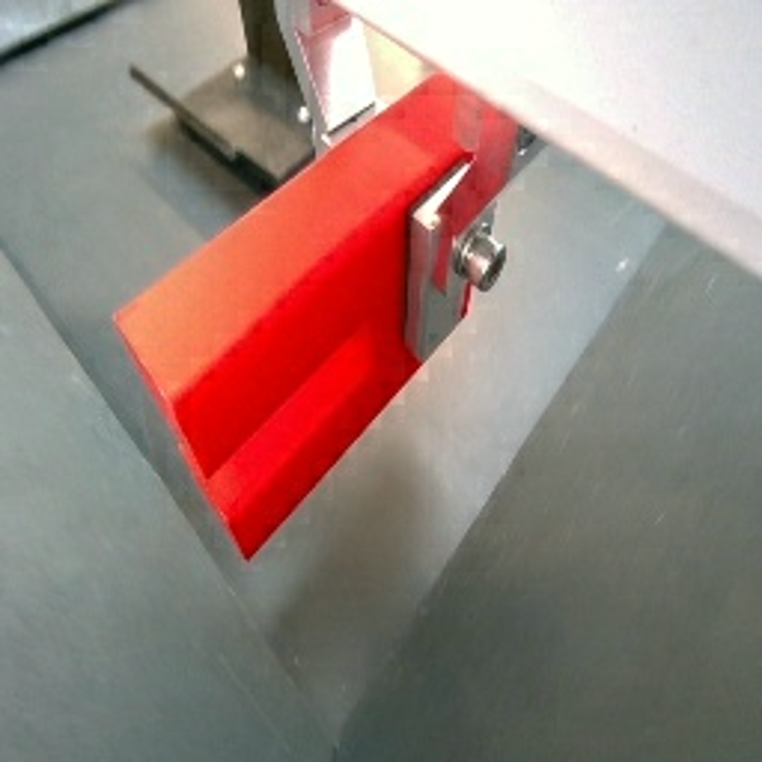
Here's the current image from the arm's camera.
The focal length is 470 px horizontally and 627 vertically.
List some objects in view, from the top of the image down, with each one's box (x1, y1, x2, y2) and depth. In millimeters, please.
- dark metal stand: [131, 0, 313, 188]; 343 mm
- red metal bar: [116, 74, 467, 557]; 93 mm
- silver metal bracket: [405, 164, 506, 360]; 110 mm

